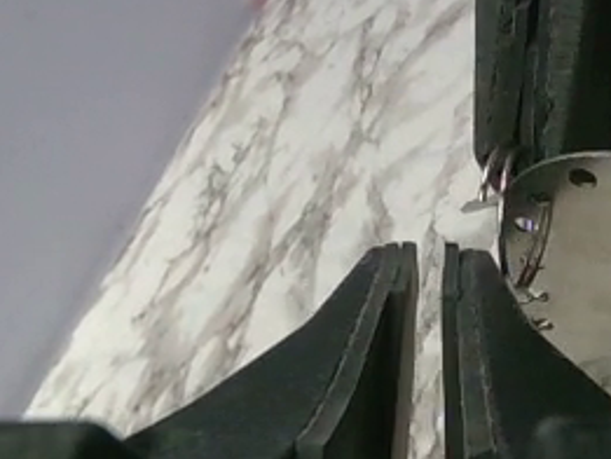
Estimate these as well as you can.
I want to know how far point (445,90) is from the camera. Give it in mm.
628 mm
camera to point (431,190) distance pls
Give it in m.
0.570 m
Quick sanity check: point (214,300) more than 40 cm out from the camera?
Yes
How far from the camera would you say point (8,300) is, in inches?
30.1 in
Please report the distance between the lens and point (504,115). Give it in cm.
14.2 cm
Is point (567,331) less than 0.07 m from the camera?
No
